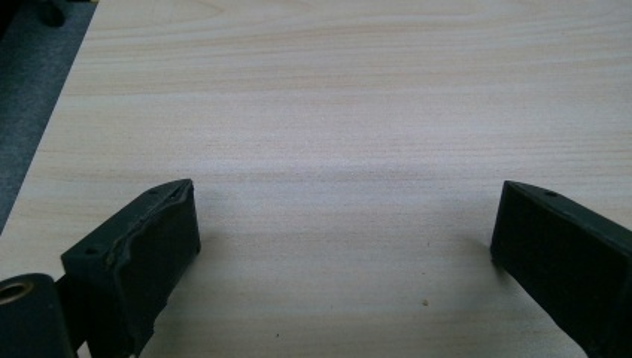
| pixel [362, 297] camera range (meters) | 0.093 |
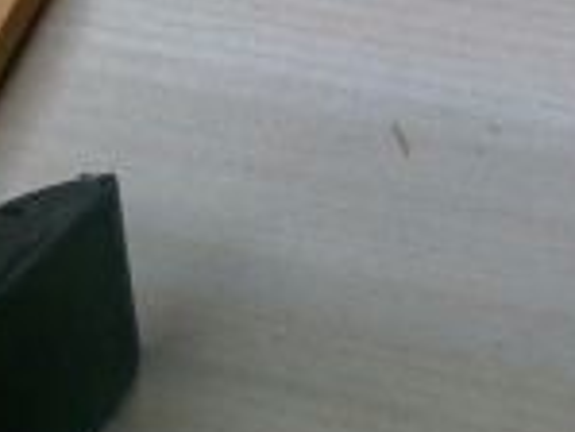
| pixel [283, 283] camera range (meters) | 0.105 |
